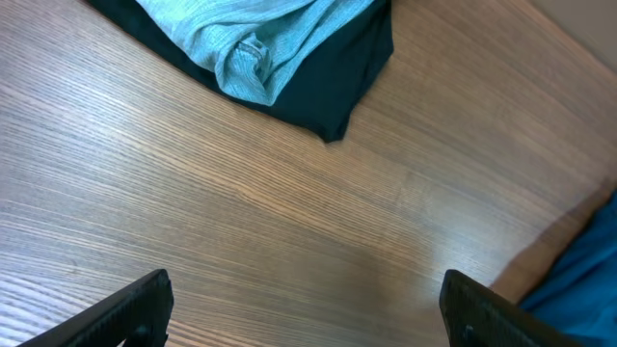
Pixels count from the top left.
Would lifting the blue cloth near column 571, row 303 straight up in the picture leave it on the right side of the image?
yes
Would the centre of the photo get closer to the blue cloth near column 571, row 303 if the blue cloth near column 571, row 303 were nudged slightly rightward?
no
